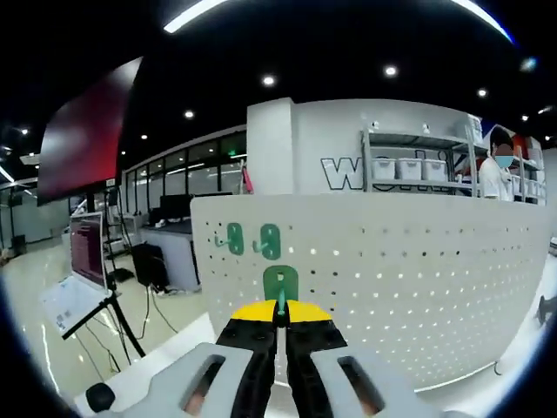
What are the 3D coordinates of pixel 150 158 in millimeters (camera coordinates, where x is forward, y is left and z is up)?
(4271, 3908, 1702)

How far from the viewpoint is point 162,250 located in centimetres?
199.4

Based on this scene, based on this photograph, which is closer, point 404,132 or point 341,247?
point 341,247

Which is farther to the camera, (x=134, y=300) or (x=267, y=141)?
(x=267, y=141)

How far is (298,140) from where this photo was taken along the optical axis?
2.579 meters

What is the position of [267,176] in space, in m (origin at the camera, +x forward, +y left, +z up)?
(2.520, 0.190, 0.540)

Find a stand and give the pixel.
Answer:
(74, 287)

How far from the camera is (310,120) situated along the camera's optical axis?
8.221ft

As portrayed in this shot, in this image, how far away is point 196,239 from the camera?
0.267 meters

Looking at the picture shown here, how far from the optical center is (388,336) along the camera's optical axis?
6.83 inches

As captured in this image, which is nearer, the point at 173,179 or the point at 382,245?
the point at 382,245

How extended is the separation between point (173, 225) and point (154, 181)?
3.099 metres

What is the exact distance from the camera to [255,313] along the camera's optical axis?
0.087m

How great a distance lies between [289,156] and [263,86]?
1.293 meters

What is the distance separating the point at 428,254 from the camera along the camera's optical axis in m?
0.150

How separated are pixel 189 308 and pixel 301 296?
1.909 metres

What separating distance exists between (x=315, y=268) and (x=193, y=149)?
4466mm

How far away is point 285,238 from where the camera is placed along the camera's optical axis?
21.0 centimetres
